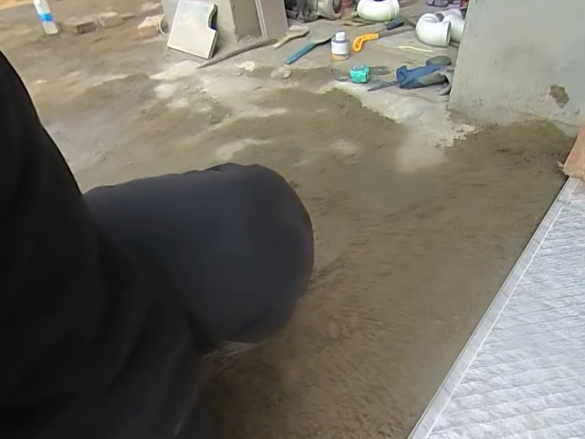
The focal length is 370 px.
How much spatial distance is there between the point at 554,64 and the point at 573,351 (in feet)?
2.188

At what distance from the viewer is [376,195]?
2.734ft

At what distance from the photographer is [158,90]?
1343mm

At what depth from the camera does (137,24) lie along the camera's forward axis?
2110mm

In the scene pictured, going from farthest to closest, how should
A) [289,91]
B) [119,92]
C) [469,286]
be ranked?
[119,92] > [289,91] > [469,286]

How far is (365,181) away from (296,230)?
1.968 ft

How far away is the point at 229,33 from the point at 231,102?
42.4 cm

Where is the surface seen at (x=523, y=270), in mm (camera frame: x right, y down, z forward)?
(354, 77, 552)

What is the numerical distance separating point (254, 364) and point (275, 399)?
58 mm

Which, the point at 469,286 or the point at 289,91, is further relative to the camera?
the point at 289,91

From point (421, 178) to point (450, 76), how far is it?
41.9cm

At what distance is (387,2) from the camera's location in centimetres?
154.6

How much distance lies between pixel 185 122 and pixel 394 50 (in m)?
0.773

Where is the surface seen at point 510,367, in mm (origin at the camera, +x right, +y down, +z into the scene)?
(271, 184, 450)

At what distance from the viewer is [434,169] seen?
2.862 ft

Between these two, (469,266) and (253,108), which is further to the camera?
(253,108)

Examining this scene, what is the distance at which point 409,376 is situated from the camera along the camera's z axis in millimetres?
466

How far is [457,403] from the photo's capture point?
42.8 centimetres

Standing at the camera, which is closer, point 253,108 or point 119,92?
point 253,108

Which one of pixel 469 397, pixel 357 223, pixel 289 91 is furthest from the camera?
pixel 289 91

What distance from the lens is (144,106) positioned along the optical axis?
126.0 centimetres

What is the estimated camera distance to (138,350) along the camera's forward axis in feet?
0.795

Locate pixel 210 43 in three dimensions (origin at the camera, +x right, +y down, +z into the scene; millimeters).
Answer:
(-322, -698, 1497)
